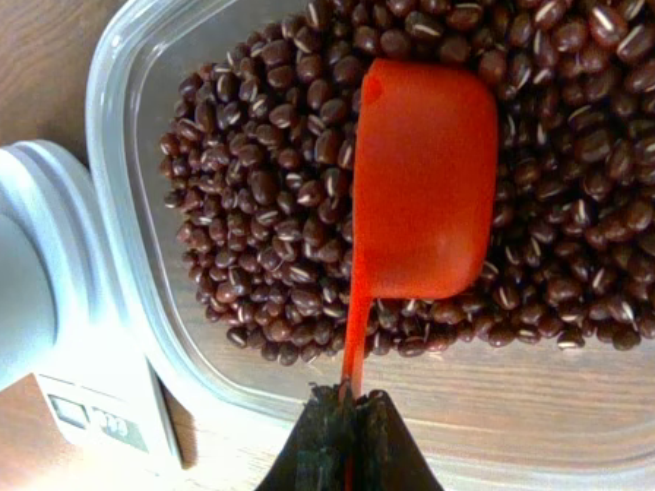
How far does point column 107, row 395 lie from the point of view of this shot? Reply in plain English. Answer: Along the camera's viewing axis, point column 107, row 395 is 12.0 in out.
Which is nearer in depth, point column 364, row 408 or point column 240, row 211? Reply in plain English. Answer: The nearer to the camera, of point column 364, row 408 and point column 240, row 211, is point column 364, row 408.
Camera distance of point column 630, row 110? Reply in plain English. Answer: Point column 630, row 110 sits 3.4 in from the camera.
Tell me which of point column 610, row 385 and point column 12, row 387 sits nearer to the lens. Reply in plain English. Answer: Out of point column 610, row 385 and point column 12, row 387, closest to the camera is point column 610, row 385.
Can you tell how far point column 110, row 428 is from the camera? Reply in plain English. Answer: The depth of point column 110, row 428 is 12.8 in.
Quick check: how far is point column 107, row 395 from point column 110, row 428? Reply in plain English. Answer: The segment joining point column 107, row 395 and point column 110, row 428 has a length of 1.4 in.
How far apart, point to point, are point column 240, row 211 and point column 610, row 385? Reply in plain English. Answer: The real-world distance between point column 240, row 211 and point column 610, row 385 is approximately 4.7 in.
